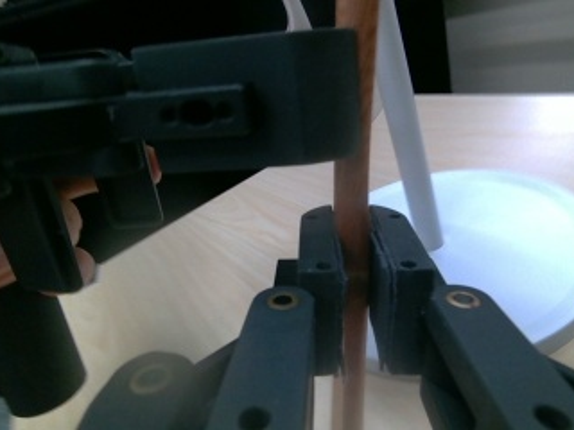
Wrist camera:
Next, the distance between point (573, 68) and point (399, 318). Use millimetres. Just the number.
1500
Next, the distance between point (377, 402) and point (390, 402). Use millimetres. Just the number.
7
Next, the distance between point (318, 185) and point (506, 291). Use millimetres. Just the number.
262
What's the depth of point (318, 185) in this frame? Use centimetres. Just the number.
44.7
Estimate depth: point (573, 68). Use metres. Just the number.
1.172
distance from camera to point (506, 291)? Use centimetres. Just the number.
21.3
